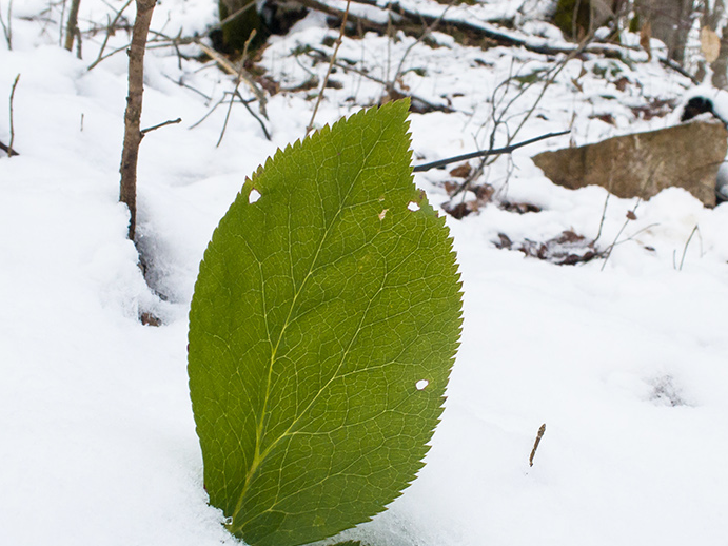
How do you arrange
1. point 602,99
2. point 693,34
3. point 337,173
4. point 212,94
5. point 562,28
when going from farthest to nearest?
point 693,34
point 562,28
point 602,99
point 212,94
point 337,173

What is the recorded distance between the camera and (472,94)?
4.14 metres

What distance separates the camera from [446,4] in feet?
18.7

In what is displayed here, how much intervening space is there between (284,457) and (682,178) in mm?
2550

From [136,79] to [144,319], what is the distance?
1.09ft

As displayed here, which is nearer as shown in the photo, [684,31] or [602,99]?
[602,99]

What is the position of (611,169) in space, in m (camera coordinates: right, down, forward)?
(0.96, -0.39, 2.79)

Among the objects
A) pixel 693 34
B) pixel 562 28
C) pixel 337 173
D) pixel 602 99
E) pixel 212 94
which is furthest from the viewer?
pixel 693 34

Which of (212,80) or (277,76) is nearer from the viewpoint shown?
(212,80)

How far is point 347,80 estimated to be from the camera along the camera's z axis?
4221mm

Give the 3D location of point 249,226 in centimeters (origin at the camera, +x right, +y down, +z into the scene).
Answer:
(-9, -4, 62)

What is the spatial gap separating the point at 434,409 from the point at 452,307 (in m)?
0.09

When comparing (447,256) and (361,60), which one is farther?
(361,60)

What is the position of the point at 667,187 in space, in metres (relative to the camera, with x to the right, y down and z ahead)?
(1.15, -0.32, 2.72)

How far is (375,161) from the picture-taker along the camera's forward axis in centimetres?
59

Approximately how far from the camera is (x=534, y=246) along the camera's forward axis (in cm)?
221

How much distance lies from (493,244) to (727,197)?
1.22m

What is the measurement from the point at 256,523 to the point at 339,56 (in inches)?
161

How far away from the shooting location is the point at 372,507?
2.07 feet

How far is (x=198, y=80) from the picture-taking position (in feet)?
10.6

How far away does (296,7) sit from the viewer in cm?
484

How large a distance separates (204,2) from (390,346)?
478 centimetres

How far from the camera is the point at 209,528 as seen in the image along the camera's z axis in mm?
619
